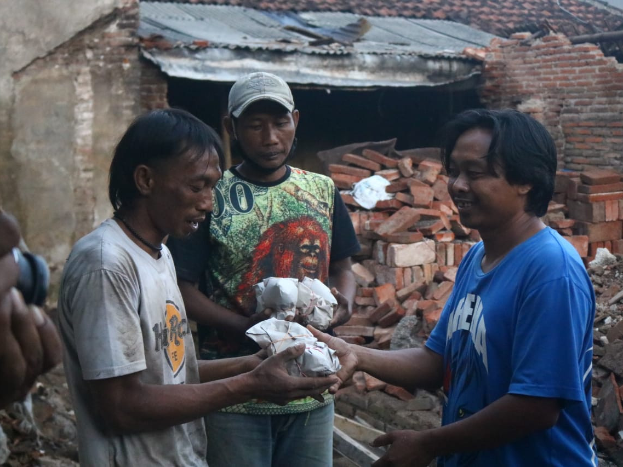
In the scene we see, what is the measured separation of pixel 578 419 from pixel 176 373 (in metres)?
1.23

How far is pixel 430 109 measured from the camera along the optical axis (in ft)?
40.6

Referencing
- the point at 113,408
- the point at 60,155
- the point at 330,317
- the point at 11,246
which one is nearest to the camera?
the point at 11,246

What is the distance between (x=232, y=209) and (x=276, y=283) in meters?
0.42

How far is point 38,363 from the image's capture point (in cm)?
134

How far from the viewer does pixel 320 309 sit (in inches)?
113

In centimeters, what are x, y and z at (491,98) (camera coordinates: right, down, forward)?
(282, -211, 1139)

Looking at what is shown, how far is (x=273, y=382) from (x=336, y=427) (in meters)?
3.47

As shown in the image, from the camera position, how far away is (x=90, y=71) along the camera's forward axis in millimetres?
8943

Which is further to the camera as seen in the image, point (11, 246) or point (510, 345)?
point (510, 345)

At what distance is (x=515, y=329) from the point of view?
2112mm

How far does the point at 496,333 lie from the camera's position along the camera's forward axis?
2175 millimetres

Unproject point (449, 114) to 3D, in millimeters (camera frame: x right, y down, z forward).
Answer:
(2311, -1990, 12191)

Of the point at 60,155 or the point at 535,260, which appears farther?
the point at 60,155

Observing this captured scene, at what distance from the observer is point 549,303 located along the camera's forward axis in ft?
6.69

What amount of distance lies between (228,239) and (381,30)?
10.4 meters

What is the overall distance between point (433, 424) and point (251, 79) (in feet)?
12.1

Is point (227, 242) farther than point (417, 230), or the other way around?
point (417, 230)

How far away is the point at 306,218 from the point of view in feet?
10.2

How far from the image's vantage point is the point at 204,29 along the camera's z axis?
10581 mm

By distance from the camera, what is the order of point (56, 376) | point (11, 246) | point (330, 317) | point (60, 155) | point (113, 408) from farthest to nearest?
point (60, 155) → point (56, 376) → point (330, 317) → point (113, 408) → point (11, 246)

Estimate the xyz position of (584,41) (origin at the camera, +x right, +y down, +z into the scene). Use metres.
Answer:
(4.11, -2.89, 10.94)

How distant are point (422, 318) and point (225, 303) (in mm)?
4023
